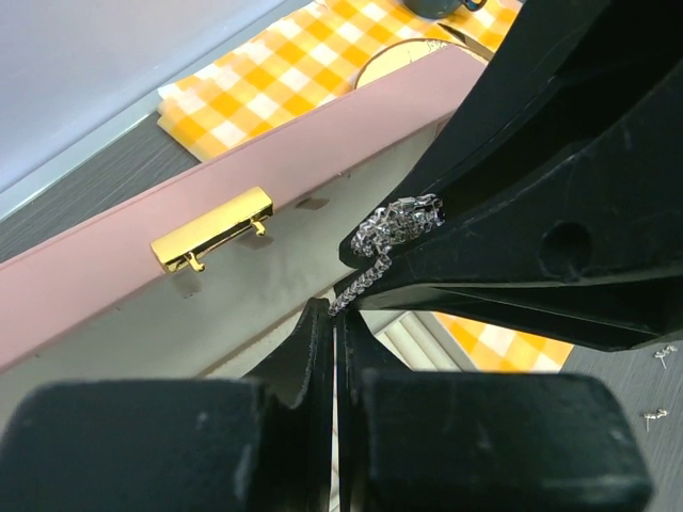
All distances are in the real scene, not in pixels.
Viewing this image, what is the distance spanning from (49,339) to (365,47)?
470 mm

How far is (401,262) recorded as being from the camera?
99 millimetres

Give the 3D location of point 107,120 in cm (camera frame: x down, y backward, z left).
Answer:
(-13.5, -40.6, 23.0)

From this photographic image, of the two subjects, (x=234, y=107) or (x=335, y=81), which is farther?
(x=335, y=81)

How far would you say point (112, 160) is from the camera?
1.241 ft

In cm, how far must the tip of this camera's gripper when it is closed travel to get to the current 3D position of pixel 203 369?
9.5

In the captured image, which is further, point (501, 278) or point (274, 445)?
point (501, 278)

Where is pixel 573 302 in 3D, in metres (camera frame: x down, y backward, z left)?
(0.010, -0.092, -0.051)

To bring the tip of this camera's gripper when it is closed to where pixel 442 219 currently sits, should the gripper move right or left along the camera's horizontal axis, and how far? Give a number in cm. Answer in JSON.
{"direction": "right", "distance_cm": 2.6}

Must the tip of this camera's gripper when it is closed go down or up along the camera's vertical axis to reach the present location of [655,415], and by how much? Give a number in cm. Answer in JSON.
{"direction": "down", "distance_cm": 12.1}

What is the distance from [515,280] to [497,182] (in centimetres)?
2.7

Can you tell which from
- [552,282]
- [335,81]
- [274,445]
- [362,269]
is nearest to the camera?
[274,445]

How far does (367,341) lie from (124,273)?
6.2 centimetres

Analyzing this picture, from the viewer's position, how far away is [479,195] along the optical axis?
0.095 metres

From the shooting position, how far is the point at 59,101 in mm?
363

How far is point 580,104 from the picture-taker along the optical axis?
0.068 metres

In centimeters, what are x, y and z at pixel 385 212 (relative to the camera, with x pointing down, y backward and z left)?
(-1.1, -9.8, -1.0)

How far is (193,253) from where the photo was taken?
0.104 m

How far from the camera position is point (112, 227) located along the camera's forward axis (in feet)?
0.357

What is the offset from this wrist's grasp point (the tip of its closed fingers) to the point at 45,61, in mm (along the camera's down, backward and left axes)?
(-175, -181, 233)

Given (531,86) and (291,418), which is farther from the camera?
(531,86)

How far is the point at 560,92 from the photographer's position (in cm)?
6.6

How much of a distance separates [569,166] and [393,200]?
4.8 cm

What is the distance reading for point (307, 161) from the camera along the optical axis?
0.406 feet

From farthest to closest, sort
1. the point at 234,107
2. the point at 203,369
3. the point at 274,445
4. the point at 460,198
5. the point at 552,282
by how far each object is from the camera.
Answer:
the point at 234,107, the point at 203,369, the point at 460,198, the point at 552,282, the point at 274,445

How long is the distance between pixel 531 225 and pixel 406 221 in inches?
1.28
